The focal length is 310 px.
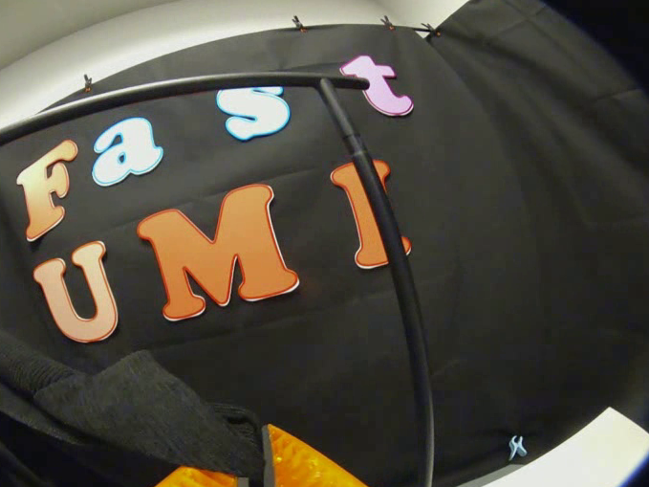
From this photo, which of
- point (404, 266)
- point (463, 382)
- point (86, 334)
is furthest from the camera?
point (463, 382)

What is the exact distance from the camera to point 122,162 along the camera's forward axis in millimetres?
773

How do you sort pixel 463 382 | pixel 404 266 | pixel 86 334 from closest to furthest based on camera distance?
pixel 404 266 < pixel 86 334 < pixel 463 382

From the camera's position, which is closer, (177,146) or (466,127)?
(177,146)

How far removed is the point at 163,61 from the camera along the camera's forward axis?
2.791 feet

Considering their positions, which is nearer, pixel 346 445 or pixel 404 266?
pixel 404 266

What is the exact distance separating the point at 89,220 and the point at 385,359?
101.9 centimetres

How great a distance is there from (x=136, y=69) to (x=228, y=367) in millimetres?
1273

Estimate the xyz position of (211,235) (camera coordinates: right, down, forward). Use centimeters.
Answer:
(-29.9, -2.7, 77.6)

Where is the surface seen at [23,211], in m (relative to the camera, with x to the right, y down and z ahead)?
(-1.050, -0.189, 0.689)

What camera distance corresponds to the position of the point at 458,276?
2.962 ft

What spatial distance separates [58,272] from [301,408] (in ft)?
3.002

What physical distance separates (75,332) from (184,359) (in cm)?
39.8

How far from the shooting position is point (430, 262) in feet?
2.919

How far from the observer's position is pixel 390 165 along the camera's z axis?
90.6 centimetres

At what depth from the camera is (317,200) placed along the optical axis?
837 millimetres

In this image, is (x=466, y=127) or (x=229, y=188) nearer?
(x=229, y=188)

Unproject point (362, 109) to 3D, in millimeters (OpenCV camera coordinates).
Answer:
(151, -500, 919)

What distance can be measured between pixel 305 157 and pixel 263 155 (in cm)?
11.9

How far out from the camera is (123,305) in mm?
716

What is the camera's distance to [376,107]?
93.1cm

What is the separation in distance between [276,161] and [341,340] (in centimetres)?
59.0

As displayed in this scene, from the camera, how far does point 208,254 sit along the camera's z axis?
0.765 metres
